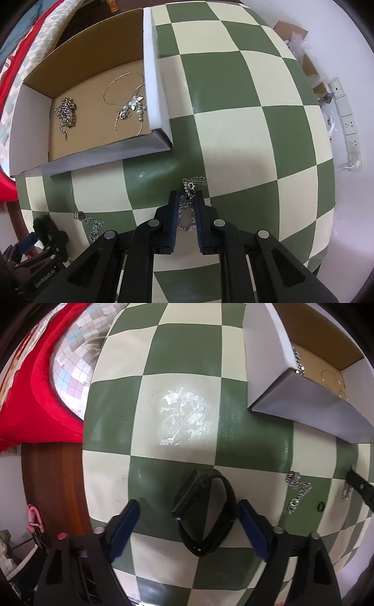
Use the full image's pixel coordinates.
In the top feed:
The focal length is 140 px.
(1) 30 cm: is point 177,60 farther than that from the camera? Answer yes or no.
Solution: No
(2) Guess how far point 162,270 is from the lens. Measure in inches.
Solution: Point 162,270 sits about 4.8 in away.
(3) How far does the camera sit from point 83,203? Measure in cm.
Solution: Somewhere near 12.5 cm.
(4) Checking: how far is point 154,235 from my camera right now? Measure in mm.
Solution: That's 72 mm.
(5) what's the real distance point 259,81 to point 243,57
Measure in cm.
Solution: Estimated: 3.7 cm.
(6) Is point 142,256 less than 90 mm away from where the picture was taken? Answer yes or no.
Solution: Yes
